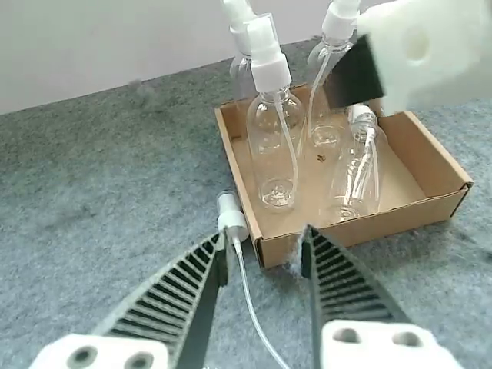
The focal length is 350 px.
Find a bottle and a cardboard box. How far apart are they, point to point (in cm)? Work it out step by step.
Bottle: pixel (275, 118), depth: about 22.4 cm
Cardboard box: pixel (426, 184), depth: about 27.0 cm
Difference in the image plane: about 12.8 cm
Depth difference = 27.0 - 22.4 = 4.6 cm
Total distance = sqrt(difference in the image plane^2 + depth difference^2) = sqrt(12.8^2 + 4.6^2) = 13.6 cm
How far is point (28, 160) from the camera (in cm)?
36.2
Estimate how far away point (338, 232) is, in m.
0.232
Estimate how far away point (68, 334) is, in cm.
23.7
